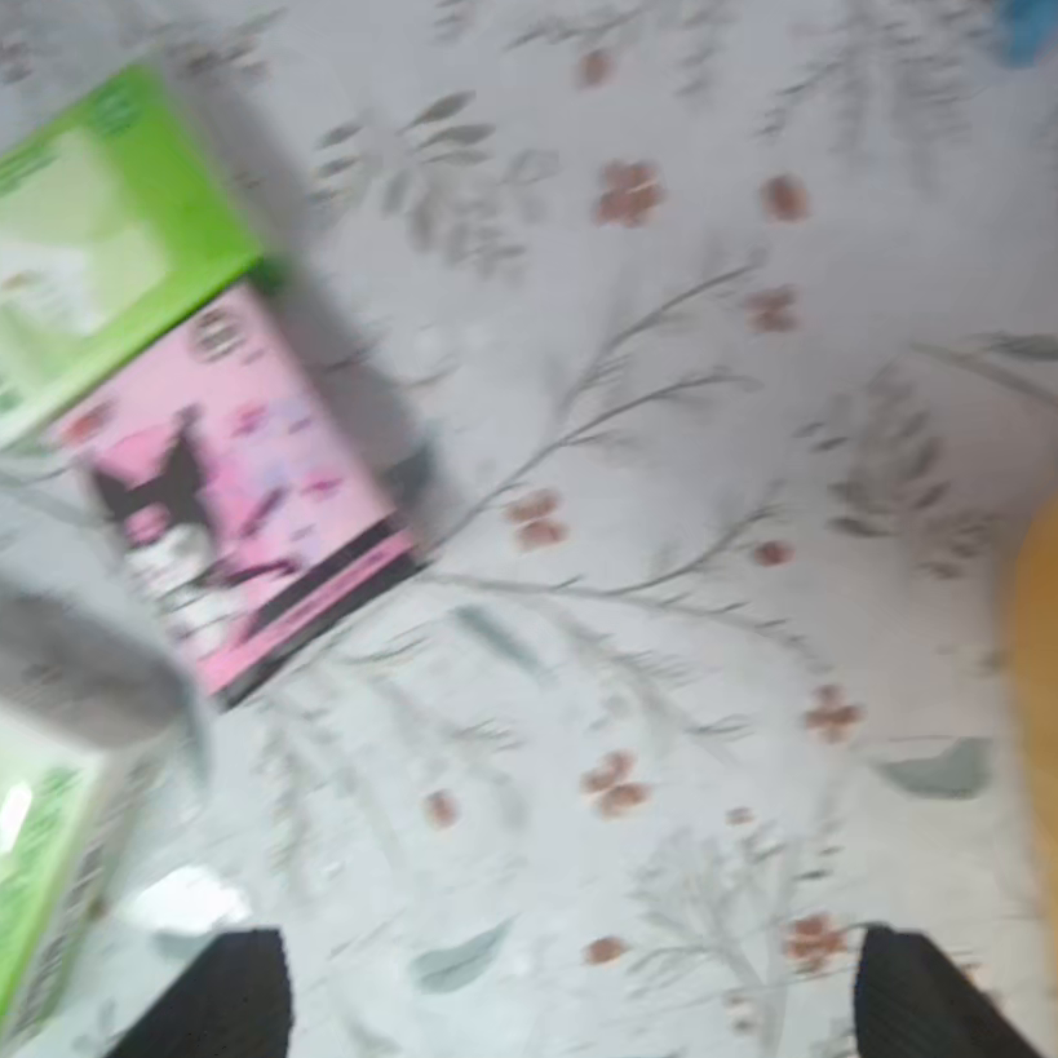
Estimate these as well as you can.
width of the pink packet near column 256, row 522 in scene (centimeters) = 5.2
